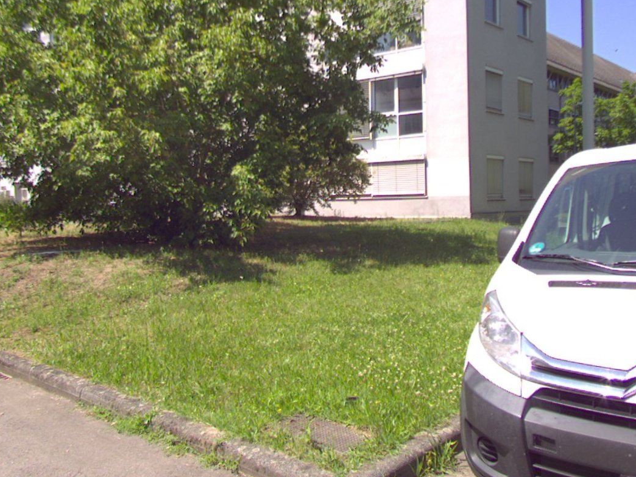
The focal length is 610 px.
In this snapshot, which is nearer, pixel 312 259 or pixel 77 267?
pixel 77 267

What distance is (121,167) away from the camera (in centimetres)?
943

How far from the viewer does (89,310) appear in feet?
25.7

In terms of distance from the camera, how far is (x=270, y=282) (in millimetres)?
8731

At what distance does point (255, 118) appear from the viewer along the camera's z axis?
9135mm

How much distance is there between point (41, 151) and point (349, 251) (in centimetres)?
547

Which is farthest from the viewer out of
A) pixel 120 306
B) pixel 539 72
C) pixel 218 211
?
pixel 539 72

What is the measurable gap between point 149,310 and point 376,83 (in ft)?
18.7

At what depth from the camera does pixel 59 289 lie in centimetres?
844

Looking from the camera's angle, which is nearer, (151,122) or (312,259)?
(151,122)

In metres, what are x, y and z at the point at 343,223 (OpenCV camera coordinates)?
(0.84, -0.49, 20.16)

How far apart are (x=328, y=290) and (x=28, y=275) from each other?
4.54 m

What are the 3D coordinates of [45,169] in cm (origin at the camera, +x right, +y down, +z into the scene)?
(-506, -124, 1102)

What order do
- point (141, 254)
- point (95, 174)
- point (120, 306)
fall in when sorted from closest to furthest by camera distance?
point (120, 306), point (95, 174), point (141, 254)

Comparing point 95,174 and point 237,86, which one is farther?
point 95,174

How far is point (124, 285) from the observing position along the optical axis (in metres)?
8.63

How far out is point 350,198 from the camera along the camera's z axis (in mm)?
19801

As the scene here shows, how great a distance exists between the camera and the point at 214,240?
32.8ft

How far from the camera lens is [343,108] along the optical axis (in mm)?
10084

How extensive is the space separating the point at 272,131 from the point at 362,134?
5.21 feet

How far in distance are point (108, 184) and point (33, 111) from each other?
1.57 meters

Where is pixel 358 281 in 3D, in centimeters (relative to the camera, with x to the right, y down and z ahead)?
(58, 61, 901)

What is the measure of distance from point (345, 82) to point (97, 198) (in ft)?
15.0
